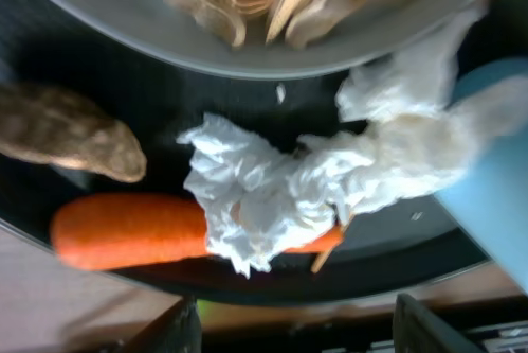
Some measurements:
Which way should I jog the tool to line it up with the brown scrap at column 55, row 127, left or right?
Left.

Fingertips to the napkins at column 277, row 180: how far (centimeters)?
~7.2 centimeters.

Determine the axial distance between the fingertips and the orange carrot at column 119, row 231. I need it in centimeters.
~4.8 centimeters.

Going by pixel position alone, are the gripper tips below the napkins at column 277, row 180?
Yes.

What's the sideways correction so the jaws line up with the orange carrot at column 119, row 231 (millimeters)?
Left by 74 millimeters.

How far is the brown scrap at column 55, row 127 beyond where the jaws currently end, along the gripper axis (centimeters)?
~4.3 centimeters.

